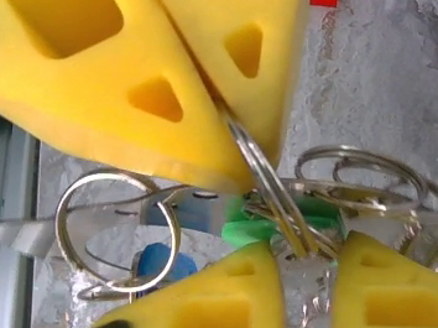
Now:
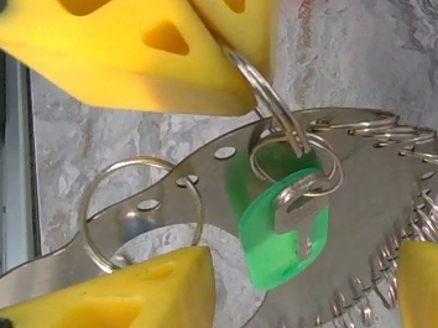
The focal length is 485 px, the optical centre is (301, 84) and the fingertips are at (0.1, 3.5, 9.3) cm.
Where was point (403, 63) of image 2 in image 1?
[428, 83]
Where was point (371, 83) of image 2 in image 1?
[393, 101]
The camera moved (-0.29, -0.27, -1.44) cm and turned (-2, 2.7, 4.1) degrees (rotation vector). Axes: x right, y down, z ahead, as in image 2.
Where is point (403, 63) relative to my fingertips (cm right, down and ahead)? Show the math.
Same point in image 1: (428, 83)
Lens distortion: small
Without the rotation = (428, 83) rotated by (2, -2.7, -4.1) degrees = (403, 58)
Disparity in y = 58 - 63 = -5 px, too small to triangulate
Estimated depth ≈ 33.8 cm
Right of the camera = (x - centre x) * depth / focal length = (403 - 301) * 33.8 / 485 = 7.1 cm
Down from the camera = (y - centre y) * depth / focal length = (63 - 84) * 33.8 / 485 = -1.5 cm
From the fingertips = (right, down, depth) - fingertips = (7.1, -1.5, 33.8) - (0.1, 3.5, 9.3) = (7.0, -5.0, 24.5) cm
Between the fingers? no
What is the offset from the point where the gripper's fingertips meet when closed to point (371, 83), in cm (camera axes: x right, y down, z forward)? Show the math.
Same point in image 1: (393, 101)
Lens distortion: small
Without the rotation = (393, 101) rotated by (2, -2.7, -4.1) degrees = (370, 78)
Disparity in y = 78 - 83 = -5 px, too small to triangulate
Estimated depth ≈ 32.7 cm
Right of the camera = (x - centre x) * depth / focal length = (371 - 301) * 32.7 / 485 = 4.7 cm
Down from the camera = (y - centre y) * depth / focal length = (83 - 84) * 32.7 / 485 = -0.1 cm
From the fingertips = (right, down, depth) - fingertips = (4.7, -0.1, 32.7) - (0.1, 3.5, 9.3) = (4.6, -3.6, 23.4) cm
Between the fingers? no
